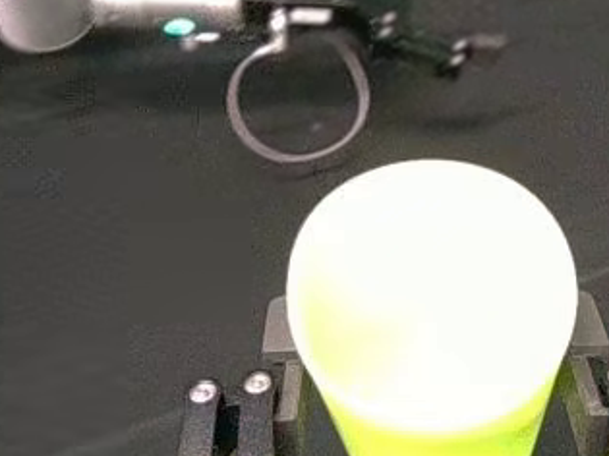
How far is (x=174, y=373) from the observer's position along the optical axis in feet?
1.263

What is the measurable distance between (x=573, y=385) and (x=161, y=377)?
10.08 inches

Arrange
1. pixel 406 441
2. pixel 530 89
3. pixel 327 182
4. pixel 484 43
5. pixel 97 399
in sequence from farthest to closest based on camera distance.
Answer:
pixel 530 89 → pixel 327 182 → pixel 484 43 → pixel 97 399 → pixel 406 441

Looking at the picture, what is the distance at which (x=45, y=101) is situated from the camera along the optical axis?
1.802 ft

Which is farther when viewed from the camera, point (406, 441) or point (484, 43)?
point (484, 43)

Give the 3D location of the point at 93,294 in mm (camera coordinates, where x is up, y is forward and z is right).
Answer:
(-35, 424, -112)

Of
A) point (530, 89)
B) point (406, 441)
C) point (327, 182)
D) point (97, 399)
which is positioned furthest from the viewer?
point (530, 89)

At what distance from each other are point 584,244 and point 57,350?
0.290 metres

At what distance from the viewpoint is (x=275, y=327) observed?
0.602 ft

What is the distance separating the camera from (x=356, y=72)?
0.468 meters

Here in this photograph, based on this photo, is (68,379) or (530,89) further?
(530,89)

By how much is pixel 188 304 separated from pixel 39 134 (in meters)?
0.189

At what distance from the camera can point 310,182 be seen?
1.561ft

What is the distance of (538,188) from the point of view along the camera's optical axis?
18.11 inches

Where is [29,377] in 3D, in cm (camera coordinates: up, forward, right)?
(-7.2, 39.0, -13.2)

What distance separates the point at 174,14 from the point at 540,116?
0.828ft

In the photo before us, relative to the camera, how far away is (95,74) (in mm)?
570

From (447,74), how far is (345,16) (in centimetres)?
6.7

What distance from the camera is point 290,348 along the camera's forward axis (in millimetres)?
178

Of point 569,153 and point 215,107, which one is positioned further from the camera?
point 215,107

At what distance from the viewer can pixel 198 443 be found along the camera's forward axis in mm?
159

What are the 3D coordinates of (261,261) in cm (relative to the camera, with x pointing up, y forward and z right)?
(-1.8, 43.2, -2.3)

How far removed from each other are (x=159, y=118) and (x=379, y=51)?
17.6 cm
